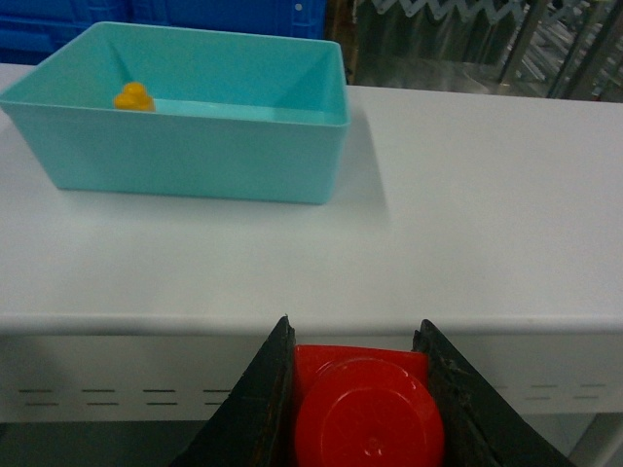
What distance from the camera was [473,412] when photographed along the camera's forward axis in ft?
0.225

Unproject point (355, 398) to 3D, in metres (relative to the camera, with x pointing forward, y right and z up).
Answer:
(0.069, 0.007, -0.028)

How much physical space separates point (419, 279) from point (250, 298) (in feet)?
0.509

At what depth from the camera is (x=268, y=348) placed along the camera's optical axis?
3.24 inches

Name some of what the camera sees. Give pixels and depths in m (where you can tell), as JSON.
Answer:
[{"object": "blue box", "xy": [196, 157]}, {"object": "red block", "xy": [365, 410], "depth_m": 0.068}, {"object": "shelf", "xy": [550, 40]}]

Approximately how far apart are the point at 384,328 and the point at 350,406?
10.36 inches

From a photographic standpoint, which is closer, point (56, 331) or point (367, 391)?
point (367, 391)

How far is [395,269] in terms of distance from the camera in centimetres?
37.0

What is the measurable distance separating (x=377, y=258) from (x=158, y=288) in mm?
200

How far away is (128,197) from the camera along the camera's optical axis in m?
0.411

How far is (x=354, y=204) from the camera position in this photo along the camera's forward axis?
43.3cm

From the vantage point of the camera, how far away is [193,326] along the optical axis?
0.314 metres

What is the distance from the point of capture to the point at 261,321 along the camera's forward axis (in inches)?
12.47

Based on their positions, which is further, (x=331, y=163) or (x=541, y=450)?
(x=331, y=163)

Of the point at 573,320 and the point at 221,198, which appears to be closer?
the point at 573,320

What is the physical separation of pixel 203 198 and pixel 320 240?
13.6 cm

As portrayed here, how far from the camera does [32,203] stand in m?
0.395

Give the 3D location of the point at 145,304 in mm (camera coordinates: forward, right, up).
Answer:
(319, -140, -51)
